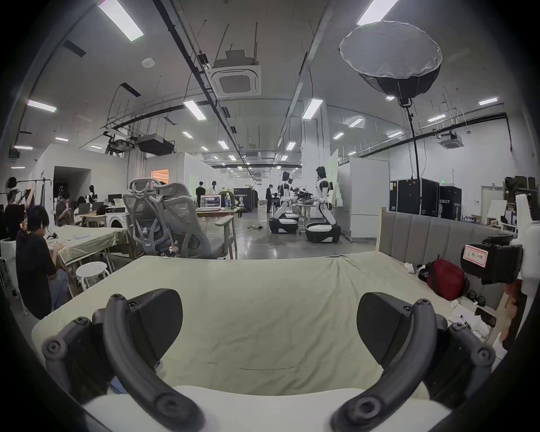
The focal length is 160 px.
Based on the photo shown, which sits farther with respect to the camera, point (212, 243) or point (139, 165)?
point (139, 165)

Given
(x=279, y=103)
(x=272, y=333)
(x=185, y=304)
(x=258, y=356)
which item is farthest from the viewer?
(x=279, y=103)

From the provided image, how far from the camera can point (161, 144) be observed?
5193 mm

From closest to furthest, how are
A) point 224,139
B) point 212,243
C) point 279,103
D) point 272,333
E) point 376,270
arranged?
point 272,333
point 376,270
point 212,243
point 279,103
point 224,139

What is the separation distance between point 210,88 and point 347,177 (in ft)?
12.977

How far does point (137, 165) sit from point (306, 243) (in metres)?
7.684

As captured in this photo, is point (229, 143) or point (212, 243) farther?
point (229, 143)

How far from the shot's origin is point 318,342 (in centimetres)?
38.9

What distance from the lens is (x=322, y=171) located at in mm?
3099

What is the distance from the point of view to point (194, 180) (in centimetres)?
675.0

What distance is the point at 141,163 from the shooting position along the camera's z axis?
5.553 metres

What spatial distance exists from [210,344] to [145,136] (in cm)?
733.9

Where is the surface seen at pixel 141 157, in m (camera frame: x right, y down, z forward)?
(-5.968, -2.716, 5.526)

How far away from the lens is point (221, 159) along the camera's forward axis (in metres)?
7.614

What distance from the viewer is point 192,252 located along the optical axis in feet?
3.974

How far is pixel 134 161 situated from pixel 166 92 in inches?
145.88

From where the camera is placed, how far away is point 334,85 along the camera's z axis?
388.9 centimetres

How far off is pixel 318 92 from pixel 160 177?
7409mm

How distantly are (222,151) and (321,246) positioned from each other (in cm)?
686.1

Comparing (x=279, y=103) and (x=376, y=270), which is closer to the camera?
(x=376, y=270)

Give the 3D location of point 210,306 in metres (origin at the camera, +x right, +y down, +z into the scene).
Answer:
(-0.252, 0.379, 0.571)

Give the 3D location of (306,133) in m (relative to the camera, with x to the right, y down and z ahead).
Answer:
(1.460, -3.311, 5.760)

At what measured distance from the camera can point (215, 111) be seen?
403.7cm
